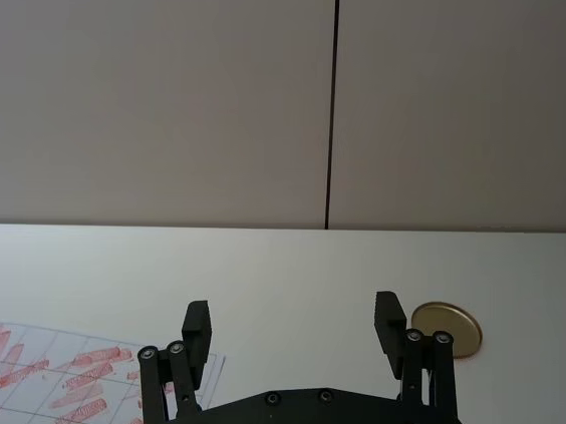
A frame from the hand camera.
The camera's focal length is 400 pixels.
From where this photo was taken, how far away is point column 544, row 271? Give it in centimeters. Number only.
47
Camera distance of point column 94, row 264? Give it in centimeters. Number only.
47
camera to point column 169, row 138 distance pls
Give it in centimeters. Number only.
48
